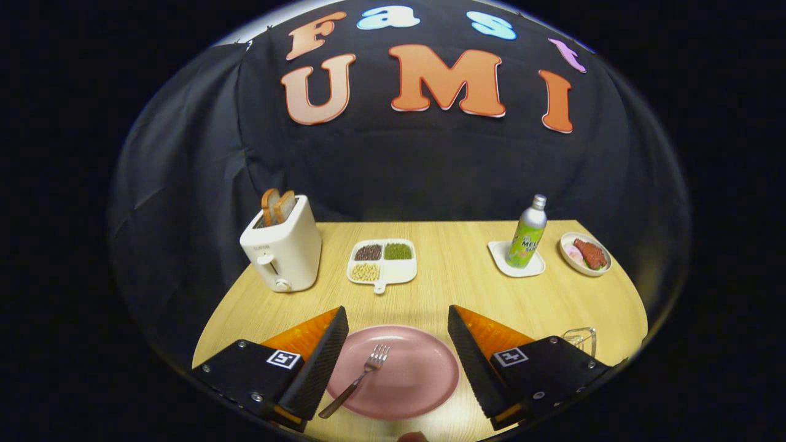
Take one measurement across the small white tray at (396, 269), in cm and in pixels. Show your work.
Real size ≈ 16.5 cm
Edge pixels: (347, 269), (415, 264)
Size in the image = √((415 − 347)² + (269 − 264)²) = 68 px
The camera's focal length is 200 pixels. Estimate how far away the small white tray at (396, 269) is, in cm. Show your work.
Depth = focal length × real size ÷ size in the image = 200 × 16.5 ÷ 68 = 48.5 cm
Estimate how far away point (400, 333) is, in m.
0.296
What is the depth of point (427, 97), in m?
0.490
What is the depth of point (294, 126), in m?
0.592
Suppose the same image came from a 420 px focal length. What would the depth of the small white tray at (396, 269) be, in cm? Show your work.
Depth = focal length × real size ÷ size in the image = 420 × 16.5 ÷ 68 = 101.9 cm
